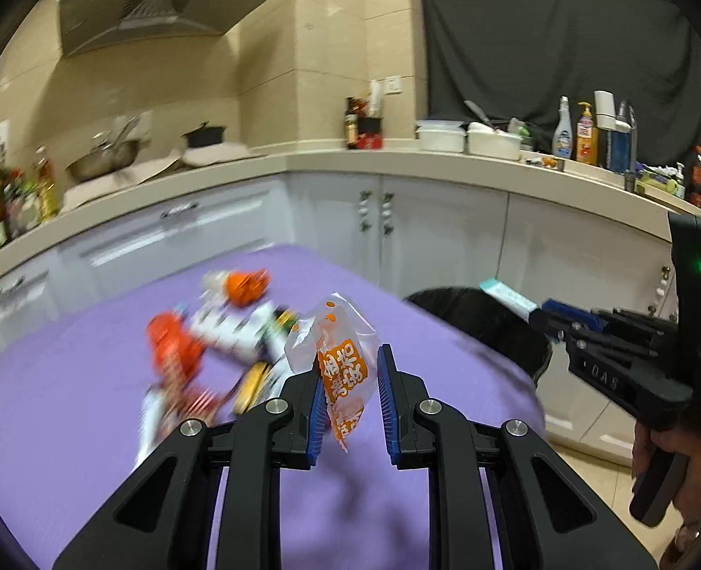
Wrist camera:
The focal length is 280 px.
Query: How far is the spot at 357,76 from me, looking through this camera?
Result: 109.6 centimeters.
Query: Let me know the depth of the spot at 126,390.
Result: 21.4 centimeters.
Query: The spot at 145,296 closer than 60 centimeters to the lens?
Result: Yes.
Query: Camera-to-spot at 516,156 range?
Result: 67.3 centimeters.
